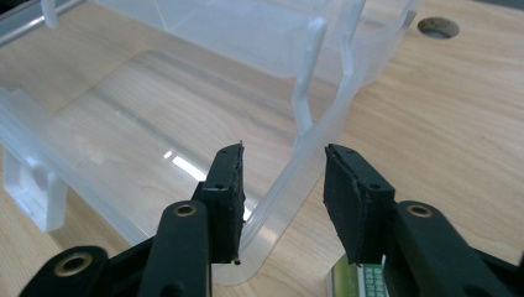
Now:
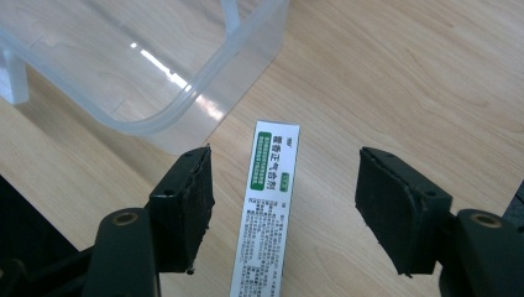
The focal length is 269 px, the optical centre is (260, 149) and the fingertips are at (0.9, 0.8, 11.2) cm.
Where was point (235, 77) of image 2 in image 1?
[299, 184]
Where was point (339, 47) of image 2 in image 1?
[402, 141]
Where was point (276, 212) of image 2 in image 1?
out of view
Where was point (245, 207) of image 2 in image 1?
out of view
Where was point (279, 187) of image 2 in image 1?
out of view
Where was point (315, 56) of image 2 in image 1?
[377, 152]
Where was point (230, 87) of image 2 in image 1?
[293, 198]
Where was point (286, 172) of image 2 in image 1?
out of view
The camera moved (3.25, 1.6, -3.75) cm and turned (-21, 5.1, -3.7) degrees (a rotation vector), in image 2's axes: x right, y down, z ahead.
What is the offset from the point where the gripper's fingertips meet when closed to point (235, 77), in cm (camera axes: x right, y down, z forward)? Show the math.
In image 1: (299, 184)
Lens distortion: small
With the camera's turn undone = (299, 184) rotated by (21, -5.1, 3.7) degrees = (276, 86)
Disparity in x = 276 - 235 = 41 px
Pixels from centre = 276 - 260 = 16 px
Depth = (focal length * move right - pixels from centre * move ahead) / disparity = (269 * 3.25 - 16 * (-3.75)) / 41 = (874.25 - (-60)) / 41 = 934.25 / 41 = 22.8 cm
Right of the camera = (x - centre x) * depth / focal length = (235 - 260) * 22.8 / 269 = -2.1 cm
Down from the camera = (y - centre y) * depth / focal length = (77 - 149) * 22.8 / 269 = -6.1 cm
Offset = (right, down, depth) - fingertips = (-2.1, -6.1, 22.8) - (0.9, 0.8, 11.2) = (-3.0, -6.9, 11.6) cm
Would the fingertips close on that exact spot? no
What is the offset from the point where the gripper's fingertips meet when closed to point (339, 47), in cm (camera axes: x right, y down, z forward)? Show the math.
In image 1: (402, 141)
Lens distortion: small
With the camera's turn undone = (402, 141) rotated by (21, -5.1, 3.7) degrees = (385, 48)
Disparity in x = 385 - 339 = 46 px
Pixels from centre = 385 - 260 = 125 px
Depth = (focal length * move right - pixels from centre * move ahead) / disparity = (269 * 3.25 - 125 * (-3.75)) / 46 = (874.25 - (-468.75)) / 46 = 1343 / 46 = 29.2 cm
Right of the camera = (x - centre x) * depth / focal length = (339 - 260) * 29.2 / 269 = 8.6 cm
Down from the camera = (y - centre y) * depth / focal length = (47 - 149) * 29.2 / 269 = -11.1 cm
Offset = (right, down, depth) - fingertips = (8.6, -11.1, 29.2) - (0.9, 0.8, 11.2) = (7.7, -11.9, 18.0) cm
Would the fingertips close on that exact spot? no
